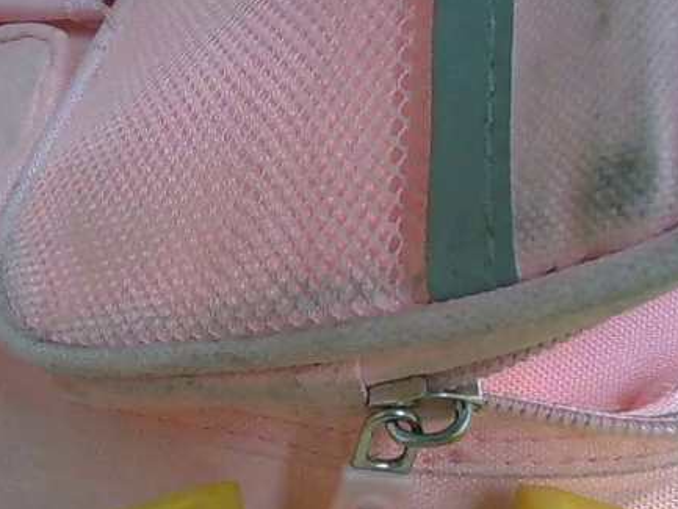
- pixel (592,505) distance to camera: 3.1 in.
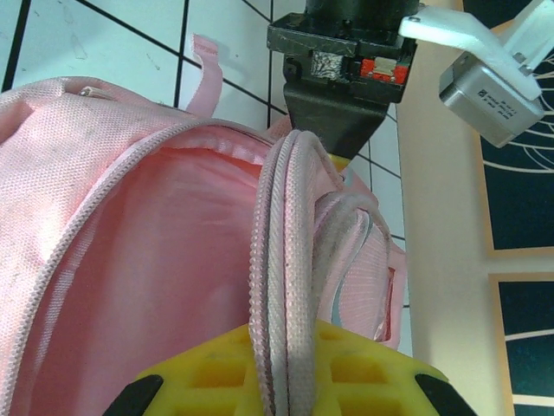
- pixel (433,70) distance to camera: 22.8 in.
